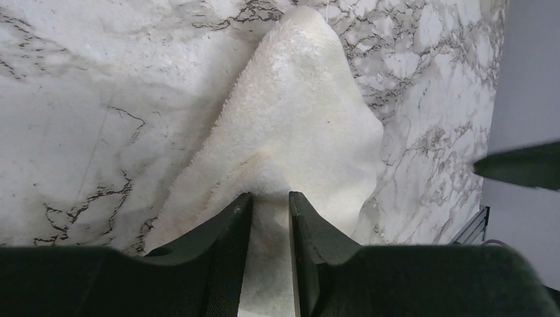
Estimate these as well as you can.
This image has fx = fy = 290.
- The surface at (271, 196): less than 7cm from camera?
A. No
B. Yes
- A. No
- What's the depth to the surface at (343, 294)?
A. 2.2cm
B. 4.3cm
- B. 4.3cm
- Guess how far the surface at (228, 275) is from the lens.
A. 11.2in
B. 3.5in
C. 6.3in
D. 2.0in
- B. 3.5in
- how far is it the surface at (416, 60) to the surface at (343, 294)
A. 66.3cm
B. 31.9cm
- B. 31.9cm
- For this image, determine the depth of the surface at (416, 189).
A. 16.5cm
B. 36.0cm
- B. 36.0cm
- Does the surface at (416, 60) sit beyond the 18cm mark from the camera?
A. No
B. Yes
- B. Yes
